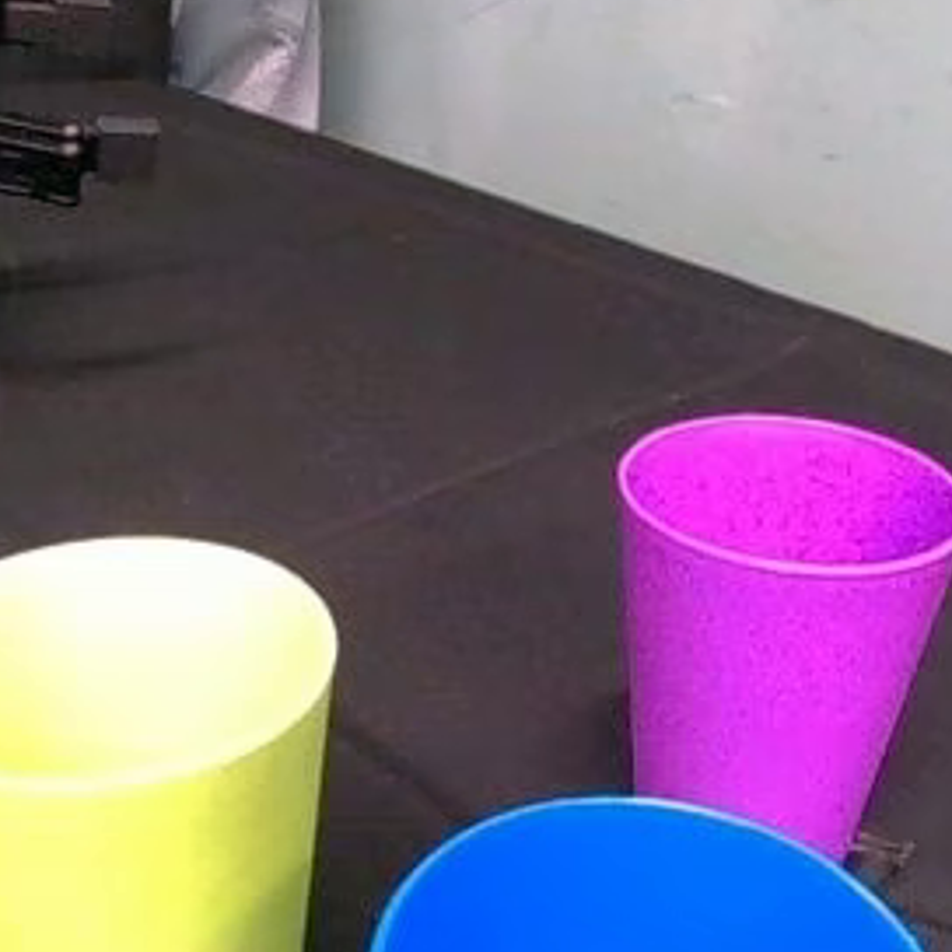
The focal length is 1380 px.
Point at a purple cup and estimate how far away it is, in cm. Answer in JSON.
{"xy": [792, 719], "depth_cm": 24.2}
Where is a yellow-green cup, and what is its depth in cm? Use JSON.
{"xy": [99, 712], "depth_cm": 22.3}
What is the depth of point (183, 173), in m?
0.710
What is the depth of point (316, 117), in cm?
123.9
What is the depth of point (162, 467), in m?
0.424
